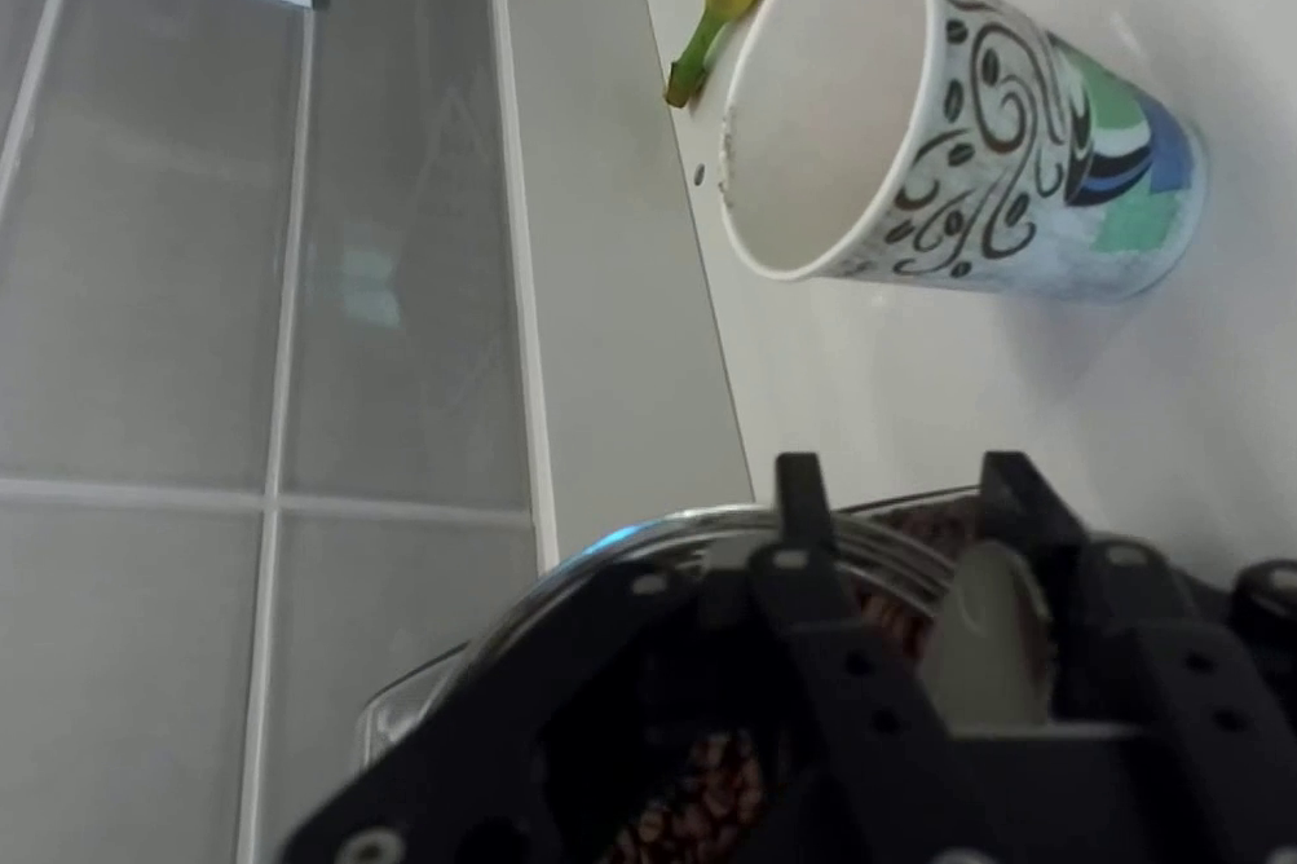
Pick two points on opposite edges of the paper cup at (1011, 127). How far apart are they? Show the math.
Real size ≈ 13.0 cm
Edge pixels: (726, 109), (1198, 140)
Size in the image = √((1198 - 726)² + (140 - 109)²) = 473 px
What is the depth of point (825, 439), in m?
0.394
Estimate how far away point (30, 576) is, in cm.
30.1
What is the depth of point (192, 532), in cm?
32.9
